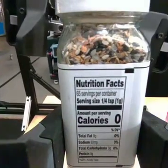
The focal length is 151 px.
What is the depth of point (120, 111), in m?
0.072
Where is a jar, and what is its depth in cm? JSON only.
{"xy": [103, 88], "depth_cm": 6.8}
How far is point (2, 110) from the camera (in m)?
0.798
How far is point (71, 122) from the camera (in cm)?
7.5
